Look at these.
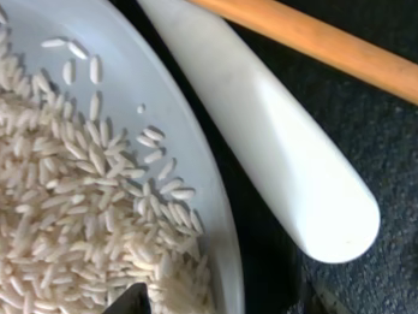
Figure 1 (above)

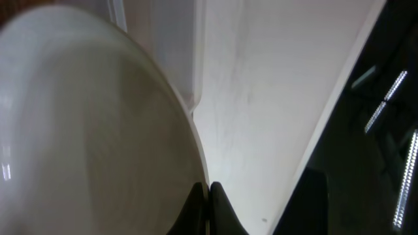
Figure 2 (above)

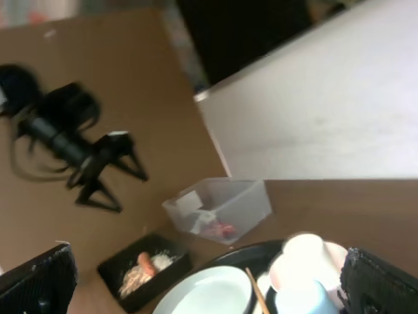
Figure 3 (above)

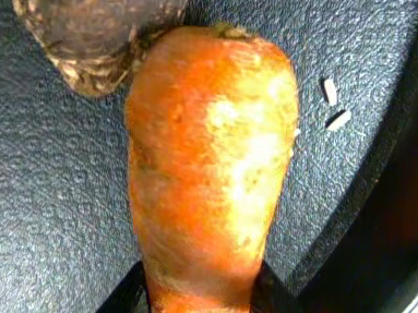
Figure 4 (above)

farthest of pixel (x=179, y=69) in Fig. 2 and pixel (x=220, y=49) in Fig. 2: Pixel (x=220, y=49) in Fig. 2
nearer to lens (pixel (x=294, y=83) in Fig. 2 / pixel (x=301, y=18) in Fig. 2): Pixel (x=301, y=18) in Fig. 2
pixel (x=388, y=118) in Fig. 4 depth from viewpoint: 94 mm
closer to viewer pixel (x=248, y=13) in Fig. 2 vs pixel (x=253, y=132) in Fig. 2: Pixel (x=248, y=13) in Fig. 2
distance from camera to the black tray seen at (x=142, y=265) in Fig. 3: 673 mm
